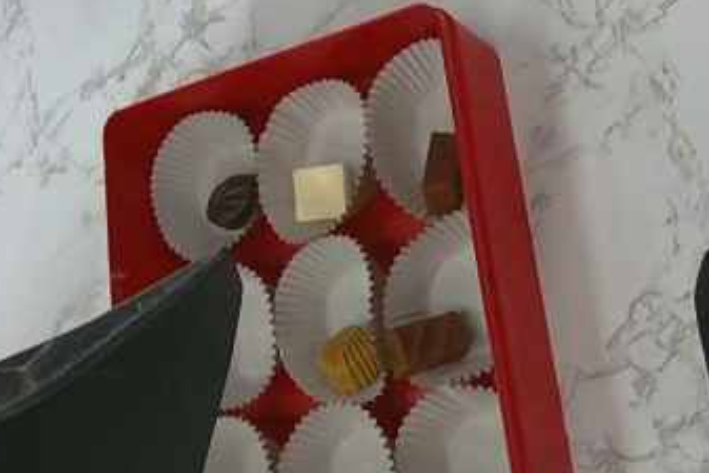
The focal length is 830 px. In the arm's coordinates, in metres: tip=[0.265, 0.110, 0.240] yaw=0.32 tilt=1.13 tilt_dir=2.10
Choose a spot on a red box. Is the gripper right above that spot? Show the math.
Red box: at (354, 55)
Going straight down, the gripper lands at: (685, 316)
Error right in the picture ≈ -0.141 m
Error up in the picture ≈ 0.127 m
Picture right, in the arm's axes = (cos(yaw), sin(yaw)) = (cos(0.32), sin(0.32)) = (0.949, 0.315)
Picture up, in the arm's axes = (-sin(yaw), cos(yaw)) = (-0.315, 0.949)
Move = error right × picture right + error up × picture up = -0.141 × (0.949, 0.315) + 0.127 × (-0.315, 0.949) = (-0.174, 0.076) m
New position = tip + move = (0.265, 0.110) + (-0.174, 0.076) = (0.091, 0.186) m
Length of the move = √((-0.174)² + 0.076²) = 0.190 m
Lined up (within 0.02 m)? 0.190 ≥ 0.02, so no
